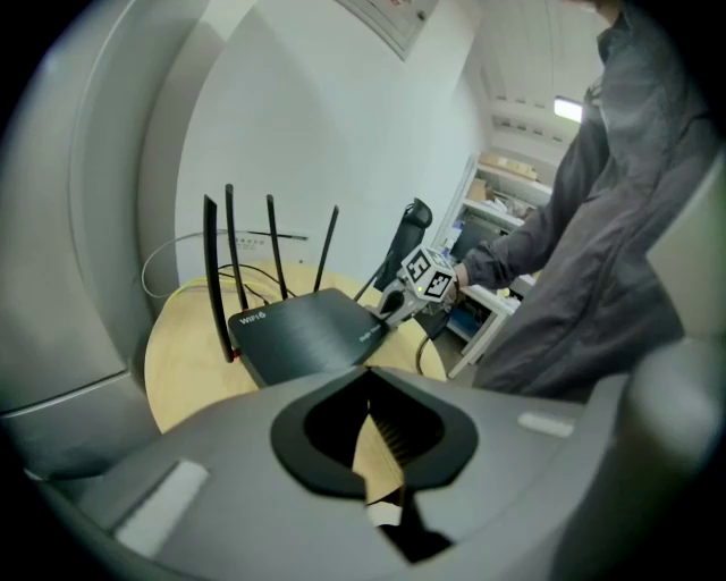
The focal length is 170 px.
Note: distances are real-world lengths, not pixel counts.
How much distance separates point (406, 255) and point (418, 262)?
2.978 feet

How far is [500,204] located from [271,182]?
5.814ft

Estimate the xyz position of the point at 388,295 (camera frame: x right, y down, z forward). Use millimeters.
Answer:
(55, 13, 394)

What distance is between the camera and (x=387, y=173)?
66.3 centimetres

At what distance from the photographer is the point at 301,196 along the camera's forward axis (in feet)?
1.589

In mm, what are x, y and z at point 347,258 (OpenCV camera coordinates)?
(-79, -145, 771)

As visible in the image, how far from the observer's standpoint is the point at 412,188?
0.845m

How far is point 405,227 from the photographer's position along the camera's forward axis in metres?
1.055

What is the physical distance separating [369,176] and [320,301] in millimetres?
562

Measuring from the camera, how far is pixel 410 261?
13.27 inches

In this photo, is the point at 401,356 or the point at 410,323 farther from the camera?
the point at 410,323

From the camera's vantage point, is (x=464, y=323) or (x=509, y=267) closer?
(x=509, y=267)

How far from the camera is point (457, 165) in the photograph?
3.693 feet

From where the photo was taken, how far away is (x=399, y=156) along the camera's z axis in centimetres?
65.5

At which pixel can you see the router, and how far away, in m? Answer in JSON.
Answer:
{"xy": [313, 336], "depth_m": 0.249}

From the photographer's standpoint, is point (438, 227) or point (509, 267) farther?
point (438, 227)

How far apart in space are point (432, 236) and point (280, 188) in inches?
59.19

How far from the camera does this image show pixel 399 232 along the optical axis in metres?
1.024
